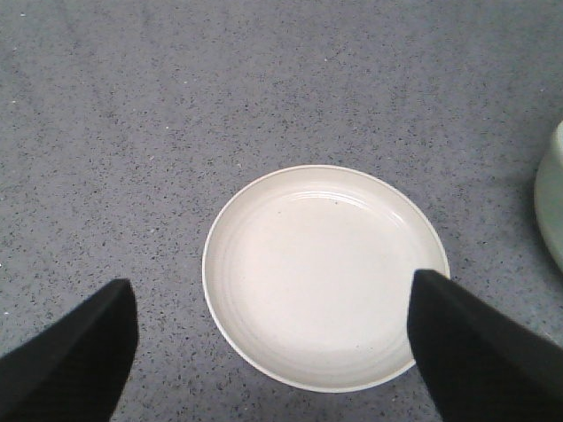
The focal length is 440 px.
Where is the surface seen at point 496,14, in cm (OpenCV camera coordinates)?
(29.1, -26.7, 60.2)

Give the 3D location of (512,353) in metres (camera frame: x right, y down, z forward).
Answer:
(0.041, 0.025, 0.081)

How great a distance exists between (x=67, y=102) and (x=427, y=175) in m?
0.404

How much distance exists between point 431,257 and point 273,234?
13.2cm

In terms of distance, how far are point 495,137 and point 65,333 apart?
0.478m

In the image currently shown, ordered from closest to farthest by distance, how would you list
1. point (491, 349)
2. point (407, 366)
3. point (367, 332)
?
point (491, 349) < point (407, 366) < point (367, 332)

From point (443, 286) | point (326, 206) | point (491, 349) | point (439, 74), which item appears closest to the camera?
point (491, 349)

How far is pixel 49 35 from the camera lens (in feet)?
1.876

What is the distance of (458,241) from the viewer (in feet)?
1.313

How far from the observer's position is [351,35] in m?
0.574

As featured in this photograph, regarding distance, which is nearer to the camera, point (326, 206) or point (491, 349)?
point (491, 349)

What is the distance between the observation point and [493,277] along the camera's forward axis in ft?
1.251

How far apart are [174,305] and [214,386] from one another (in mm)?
72

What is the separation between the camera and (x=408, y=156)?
457 millimetres

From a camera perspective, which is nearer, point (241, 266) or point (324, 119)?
point (241, 266)

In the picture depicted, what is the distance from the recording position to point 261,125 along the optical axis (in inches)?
18.88

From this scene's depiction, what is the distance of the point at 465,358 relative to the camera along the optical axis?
0.095m

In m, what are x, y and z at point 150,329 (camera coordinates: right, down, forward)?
(-0.104, 0.094, 0.354)

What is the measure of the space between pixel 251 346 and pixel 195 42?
0.406m

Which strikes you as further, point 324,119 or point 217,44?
point 217,44

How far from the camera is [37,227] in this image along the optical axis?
16.06 inches

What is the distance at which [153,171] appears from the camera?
44.4 cm

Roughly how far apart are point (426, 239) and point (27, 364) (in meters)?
0.339
